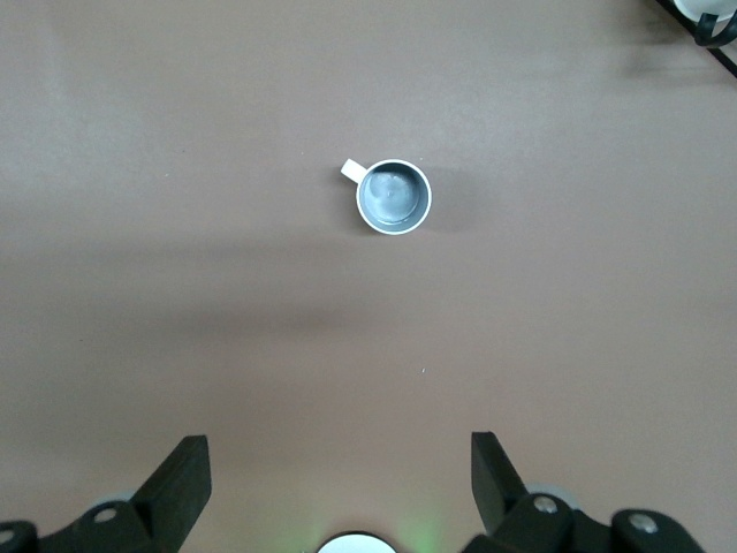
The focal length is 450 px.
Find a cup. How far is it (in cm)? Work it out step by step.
Pixel: (393, 195)
Edges: (356, 197), (431, 197)
Span in pixels = 431 - 356 = 75 px
True span ≈ 9.5 cm
Distance = focal length · true span / span in pixels = 450 · 9.5 / 75 = 57.0 cm
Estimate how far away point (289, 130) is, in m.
0.57
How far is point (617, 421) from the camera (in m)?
0.65
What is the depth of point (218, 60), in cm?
55.8
